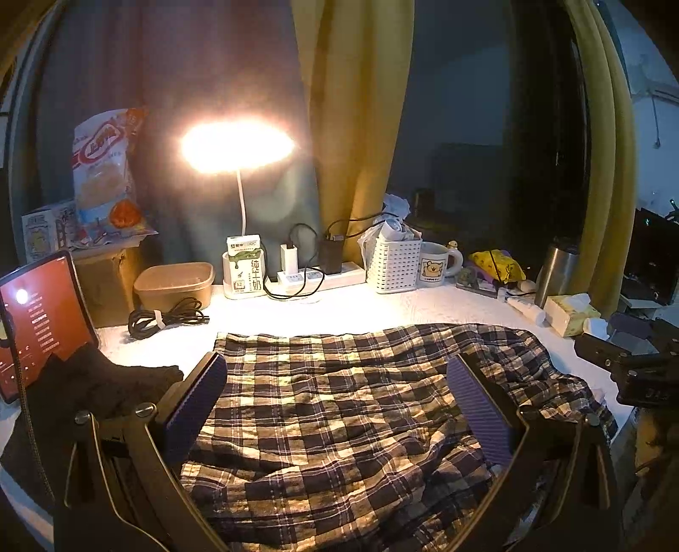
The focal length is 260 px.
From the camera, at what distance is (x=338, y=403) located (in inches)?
11.02

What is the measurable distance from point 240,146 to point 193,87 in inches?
7.24

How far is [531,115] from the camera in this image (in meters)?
0.663

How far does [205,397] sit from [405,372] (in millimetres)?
293

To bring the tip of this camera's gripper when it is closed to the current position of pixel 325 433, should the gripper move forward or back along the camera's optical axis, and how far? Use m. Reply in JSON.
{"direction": "forward", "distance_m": 0.112}

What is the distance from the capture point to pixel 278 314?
0.458 metres

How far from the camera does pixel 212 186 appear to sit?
1.431ft

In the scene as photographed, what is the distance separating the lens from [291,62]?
31.5 cm

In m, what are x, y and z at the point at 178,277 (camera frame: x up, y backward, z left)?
(0.006, -0.439, 0.305)

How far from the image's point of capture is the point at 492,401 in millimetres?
67

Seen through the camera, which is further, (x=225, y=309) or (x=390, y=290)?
(x=390, y=290)

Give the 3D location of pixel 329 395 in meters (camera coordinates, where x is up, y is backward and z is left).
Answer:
(-0.137, -0.290, 0.009)

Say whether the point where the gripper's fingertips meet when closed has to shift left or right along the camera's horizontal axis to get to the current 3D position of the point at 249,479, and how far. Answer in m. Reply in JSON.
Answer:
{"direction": "left", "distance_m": 0.077}

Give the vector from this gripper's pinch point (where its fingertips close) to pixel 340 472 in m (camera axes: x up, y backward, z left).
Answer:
(-0.124, -0.042, -0.004)

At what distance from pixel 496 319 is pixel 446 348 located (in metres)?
0.189

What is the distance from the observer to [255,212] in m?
0.488

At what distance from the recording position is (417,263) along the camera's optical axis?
537 millimetres

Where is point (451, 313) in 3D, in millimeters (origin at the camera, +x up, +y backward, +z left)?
(-64, -474, -225)

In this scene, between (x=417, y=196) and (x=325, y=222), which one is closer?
(x=325, y=222)

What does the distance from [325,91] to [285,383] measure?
508 millimetres

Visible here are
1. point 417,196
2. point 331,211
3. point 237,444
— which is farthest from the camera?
point 417,196

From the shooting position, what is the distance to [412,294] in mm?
540

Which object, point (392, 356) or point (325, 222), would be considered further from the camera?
point (325, 222)

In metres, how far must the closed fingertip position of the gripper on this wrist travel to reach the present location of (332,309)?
0.353

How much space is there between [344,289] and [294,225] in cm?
17.2

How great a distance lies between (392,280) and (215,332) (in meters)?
0.358

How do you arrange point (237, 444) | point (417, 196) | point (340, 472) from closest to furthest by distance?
point (340, 472) → point (237, 444) → point (417, 196)
